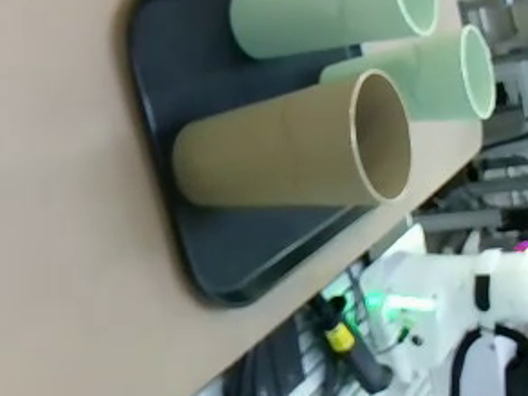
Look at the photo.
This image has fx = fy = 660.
Q: Would a 10 centimetres gap between the fingers be too small for the tan cup at 324,143? Answer yes or no.
A: No
Q: On the screen, which way vertically is the tan cup at 324,143 from the tray at 192,73? Up or down?
A: Down
Q: Horizontal position check: is the tray at 192,73 right or left of the tan cup at 324,143 in the image?
A: Left
